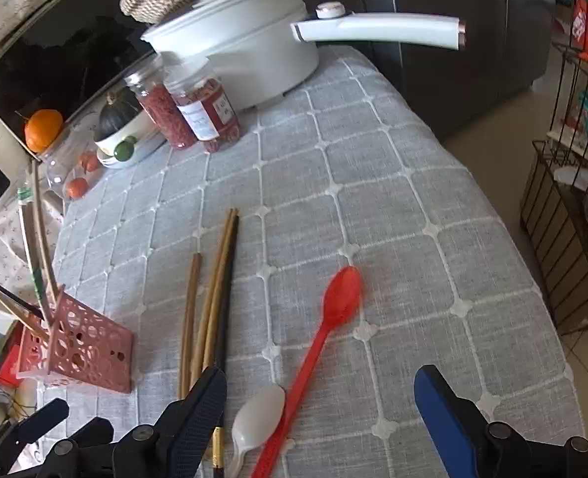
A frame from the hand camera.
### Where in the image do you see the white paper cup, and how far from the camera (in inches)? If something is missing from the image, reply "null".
null

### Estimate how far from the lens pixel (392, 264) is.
Pixel (392, 264) sits 8.8 inches from the camera.

